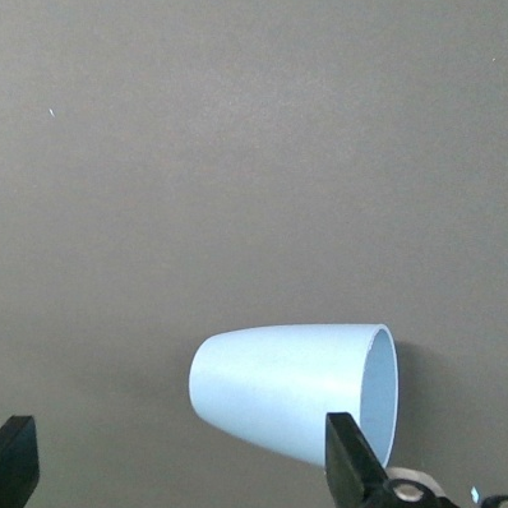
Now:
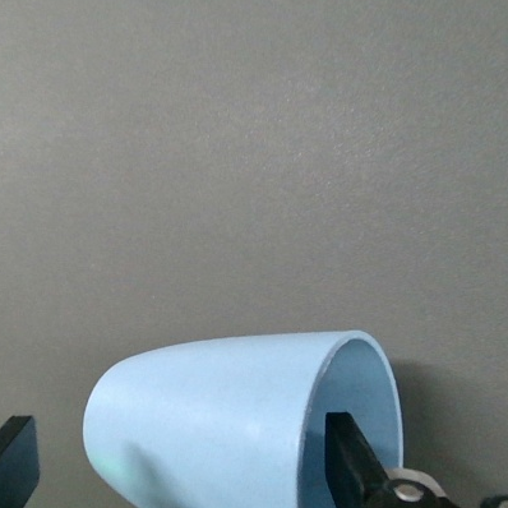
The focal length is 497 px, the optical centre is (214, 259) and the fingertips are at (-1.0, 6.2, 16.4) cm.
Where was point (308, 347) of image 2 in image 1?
[349, 337]
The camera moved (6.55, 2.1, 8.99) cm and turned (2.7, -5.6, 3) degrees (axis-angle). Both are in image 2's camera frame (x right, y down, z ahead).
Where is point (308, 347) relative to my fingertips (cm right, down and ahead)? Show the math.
Match in image 1: (349, 337)
Lens distortion: small
Without the rotation = (349, 337) rotated by (-2.7, 5.6, -3) degrees = (409, 355)
Shift in x = 409 - 308 = 101 px
Pixels from centre = 409 - 214 = 195 px
Depth = (focal length * move right - pixels from centre * move ahead) / shift = (497 * 6.55 - 195 * 8.99) / 101 = (3255.35 - 1753.05) / 101 = 1502.3 / 101 = 14.9 cm
Right of the camera = (x - centre x) * depth / focal length = (308 - 214) * 14.9 / 497 = 2.8 cm
Down from the camera = (y - centre y) * depth / focal length = (347 - 259) * 14.9 / 497 = 2.6 cm
From the fingertips = (right, down, depth) - fingertips = (2.8, 2.6, 14.9) - (-1.0, 6.2, 16.4) = (3.8, -3.6, -1.5) cm
If I closed now, would that point be between the fingertips? no
